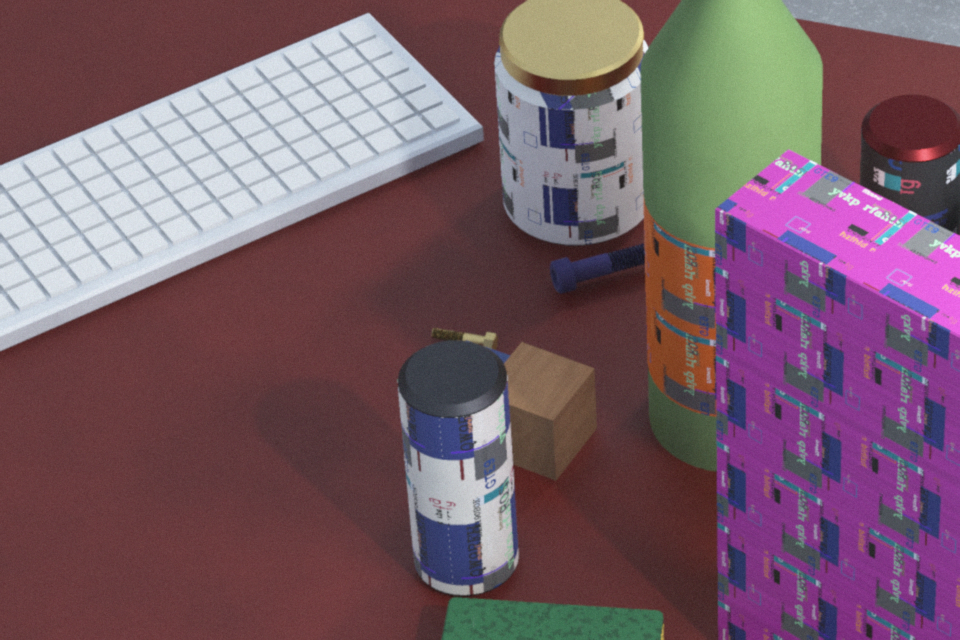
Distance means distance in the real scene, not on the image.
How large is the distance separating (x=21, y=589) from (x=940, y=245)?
539 millimetres

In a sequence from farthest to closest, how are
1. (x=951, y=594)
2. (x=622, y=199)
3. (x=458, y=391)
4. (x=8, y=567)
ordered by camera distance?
1. (x=622, y=199)
2. (x=8, y=567)
3. (x=458, y=391)
4. (x=951, y=594)

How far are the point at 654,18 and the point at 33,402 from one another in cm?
46.5

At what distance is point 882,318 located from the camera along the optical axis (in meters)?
1.50

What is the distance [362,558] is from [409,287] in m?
0.20

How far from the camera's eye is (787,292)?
5.053 feet

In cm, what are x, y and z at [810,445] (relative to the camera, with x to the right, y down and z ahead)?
(14.9, 5.7, 159.1)

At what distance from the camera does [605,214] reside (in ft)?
6.38

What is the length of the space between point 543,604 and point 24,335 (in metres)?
0.36

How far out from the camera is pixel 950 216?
184.0 cm

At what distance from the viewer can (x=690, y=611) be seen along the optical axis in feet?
5.77

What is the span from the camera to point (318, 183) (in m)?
1.99

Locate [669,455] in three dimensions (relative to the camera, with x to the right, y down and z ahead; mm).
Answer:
(99, 71, 1840)

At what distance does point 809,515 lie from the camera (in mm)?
1622

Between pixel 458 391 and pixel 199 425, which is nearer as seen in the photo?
pixel 458 391

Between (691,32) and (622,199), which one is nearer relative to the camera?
(691,32)

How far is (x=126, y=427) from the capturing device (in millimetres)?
1876
